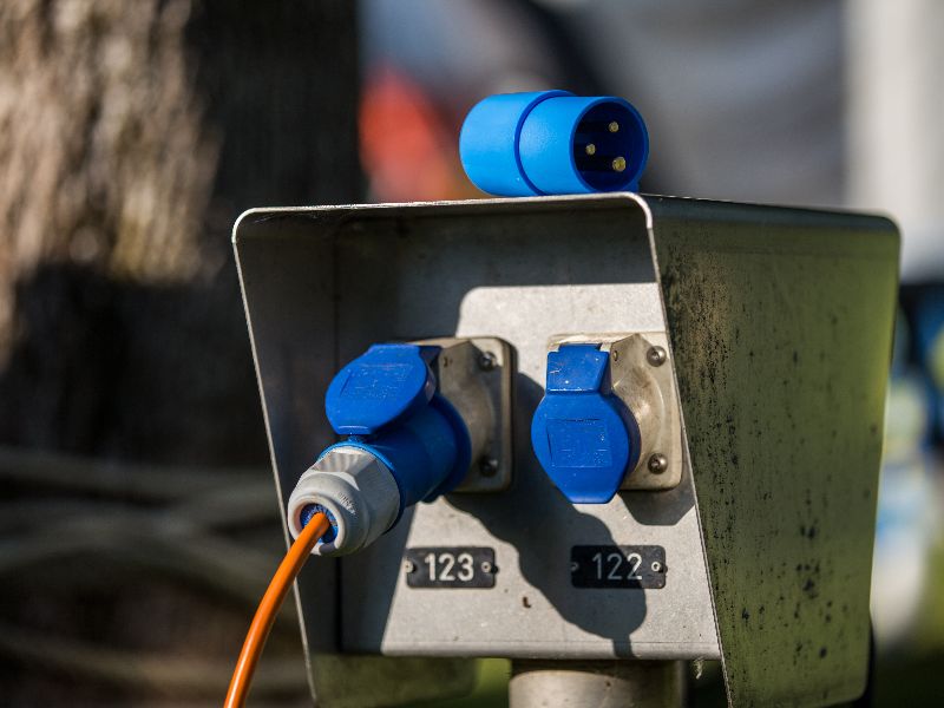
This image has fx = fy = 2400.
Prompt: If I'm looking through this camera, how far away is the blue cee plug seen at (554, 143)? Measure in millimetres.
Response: 1108 mm

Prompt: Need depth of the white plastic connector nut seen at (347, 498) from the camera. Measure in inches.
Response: 42 in

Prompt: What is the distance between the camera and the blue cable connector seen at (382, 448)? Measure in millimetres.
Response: 1088 mm

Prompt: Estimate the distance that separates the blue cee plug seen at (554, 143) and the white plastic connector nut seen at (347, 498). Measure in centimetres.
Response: 19 cm

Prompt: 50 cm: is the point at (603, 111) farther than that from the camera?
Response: yes

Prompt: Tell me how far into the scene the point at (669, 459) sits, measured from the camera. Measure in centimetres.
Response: 113 cm

